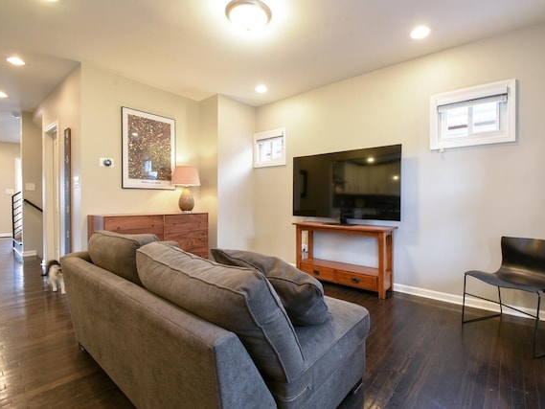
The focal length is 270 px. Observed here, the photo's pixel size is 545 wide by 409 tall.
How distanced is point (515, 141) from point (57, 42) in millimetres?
4512

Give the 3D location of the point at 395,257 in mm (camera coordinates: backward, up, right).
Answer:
(-3170, -624, 1460)

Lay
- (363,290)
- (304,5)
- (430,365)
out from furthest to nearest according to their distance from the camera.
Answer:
1. (363,290)
2. (304,5)
3. (430,365)

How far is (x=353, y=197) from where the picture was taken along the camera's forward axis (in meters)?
3.30

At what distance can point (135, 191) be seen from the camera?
3725 millimetres

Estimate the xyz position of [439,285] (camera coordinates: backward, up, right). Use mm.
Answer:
(-2856, -876, 1800)

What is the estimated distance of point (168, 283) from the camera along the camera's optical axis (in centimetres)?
114

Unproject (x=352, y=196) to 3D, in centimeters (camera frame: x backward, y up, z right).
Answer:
(-331, 10, 99)

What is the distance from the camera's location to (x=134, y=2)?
2.24 m

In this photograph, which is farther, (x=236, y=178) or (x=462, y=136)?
(x=236, y=178)

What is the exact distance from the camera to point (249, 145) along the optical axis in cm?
459

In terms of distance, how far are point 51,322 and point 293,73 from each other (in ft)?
11.8

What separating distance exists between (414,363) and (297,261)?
2.00 meters

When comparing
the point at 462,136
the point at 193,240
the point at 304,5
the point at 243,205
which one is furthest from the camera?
the point at 243,205

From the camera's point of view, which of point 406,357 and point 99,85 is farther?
point 99,85

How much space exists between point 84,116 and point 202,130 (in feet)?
5.10

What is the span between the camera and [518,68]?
240 centimetres

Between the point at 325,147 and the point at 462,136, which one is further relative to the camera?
the point at 325,147

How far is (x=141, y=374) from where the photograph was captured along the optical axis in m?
1.23

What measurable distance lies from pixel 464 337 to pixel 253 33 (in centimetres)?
320

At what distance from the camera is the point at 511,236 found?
96.3 inches

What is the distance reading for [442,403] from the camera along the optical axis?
1424mm

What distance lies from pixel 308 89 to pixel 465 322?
334 cm
